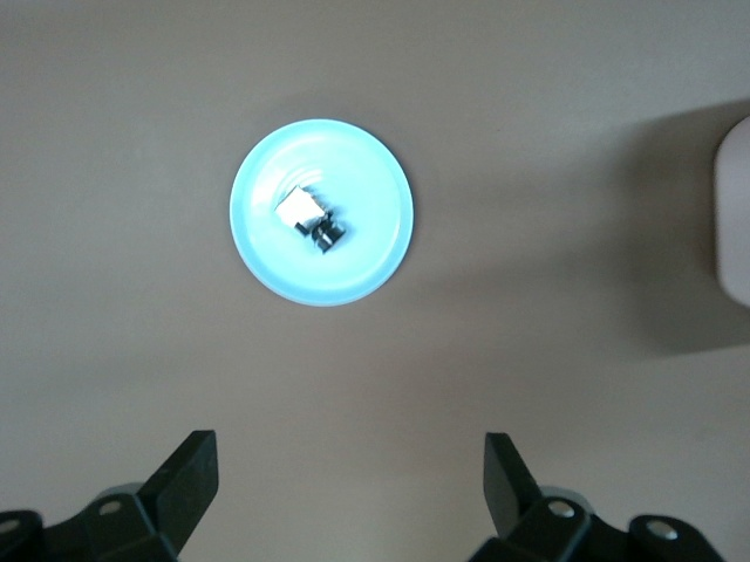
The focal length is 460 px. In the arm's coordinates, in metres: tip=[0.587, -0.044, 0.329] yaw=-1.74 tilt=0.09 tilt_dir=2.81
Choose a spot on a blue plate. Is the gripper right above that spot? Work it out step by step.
Blue plate: pixel (326, 157)
Where the gripper would land: (373, 291)
Gap right in the image ≈ -0.045 m
Gap up in the image ≈ 0.136 m
Image right, in the arm's axes = (cos(yaw), sin(yaw)) = (cos(-1.74), sin(-1.74)) = (-0.168, -0.986)
Image up, in the arm's axes = (-sin(yaw), cos(yaw)) = (0.986, -0.168)
Move = gap right × image right + gap up × image up = -0.045 × (-0.168, -0.986) + 0.136 × (0.986, -0.168) = (0.142, 0.022) m
New position = tip + move = (0.587, -0.044) + (0.142, 0.022) = (0.729, -0.022) m
Length of the move = √(0.142² + 0.022²) = 0.144 m
Lined up (within 0.02 m)? 0.144 ≥ 0.02, so no
